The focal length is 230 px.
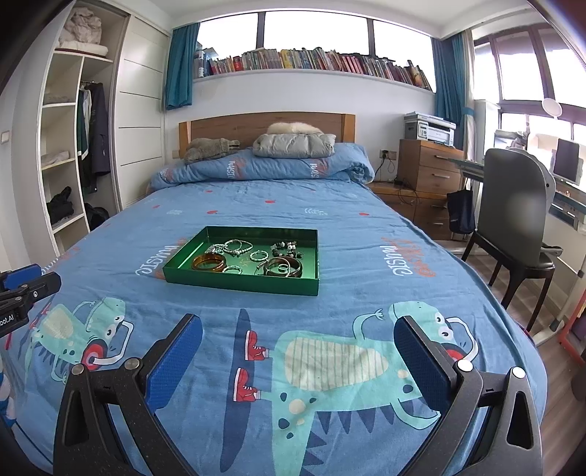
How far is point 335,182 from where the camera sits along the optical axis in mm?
1384

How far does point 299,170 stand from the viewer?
54.44 inches

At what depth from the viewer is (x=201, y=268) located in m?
0.437

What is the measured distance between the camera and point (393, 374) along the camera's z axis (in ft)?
0.773

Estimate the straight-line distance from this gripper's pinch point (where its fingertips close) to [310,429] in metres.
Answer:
0.161

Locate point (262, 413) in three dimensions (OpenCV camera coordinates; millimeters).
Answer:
(-39, 178, 197)

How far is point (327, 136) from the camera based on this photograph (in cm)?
139.0

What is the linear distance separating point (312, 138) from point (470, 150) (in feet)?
4.776

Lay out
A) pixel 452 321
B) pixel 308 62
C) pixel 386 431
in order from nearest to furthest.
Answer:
pixel 386 431, pixel 452 321, pixel 308 62

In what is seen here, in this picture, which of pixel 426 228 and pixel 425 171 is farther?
pixel 426 228

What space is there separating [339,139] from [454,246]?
4.523 ft

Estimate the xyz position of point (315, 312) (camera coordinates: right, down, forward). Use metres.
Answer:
(0.025, 0.097, 0.339)

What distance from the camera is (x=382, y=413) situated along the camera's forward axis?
0.630ft

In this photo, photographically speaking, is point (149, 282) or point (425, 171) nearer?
point (149, 282)

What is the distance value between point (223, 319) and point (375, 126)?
2.008 meters

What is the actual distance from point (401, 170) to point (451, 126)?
649mm

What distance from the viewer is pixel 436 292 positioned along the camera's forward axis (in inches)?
14.69

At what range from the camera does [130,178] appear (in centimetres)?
133.1

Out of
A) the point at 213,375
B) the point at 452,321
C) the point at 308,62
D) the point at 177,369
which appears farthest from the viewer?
the point at 308,62

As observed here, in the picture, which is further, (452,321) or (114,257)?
(114,257)

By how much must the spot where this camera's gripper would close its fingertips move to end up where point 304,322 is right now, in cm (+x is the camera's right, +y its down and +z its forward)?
(0.7, 7.0, 19.2)

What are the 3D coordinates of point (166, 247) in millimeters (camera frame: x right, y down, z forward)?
(-351, -7, 530)

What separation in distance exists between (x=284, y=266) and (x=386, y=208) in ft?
2.197

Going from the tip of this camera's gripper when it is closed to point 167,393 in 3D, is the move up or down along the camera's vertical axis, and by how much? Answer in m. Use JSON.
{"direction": "down", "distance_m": 0.019}

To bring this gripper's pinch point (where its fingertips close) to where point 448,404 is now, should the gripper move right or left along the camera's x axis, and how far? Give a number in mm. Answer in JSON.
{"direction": "right", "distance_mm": 47}

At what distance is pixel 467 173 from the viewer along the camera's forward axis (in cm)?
117.4

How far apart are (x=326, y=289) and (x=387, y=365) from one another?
0.178 meters
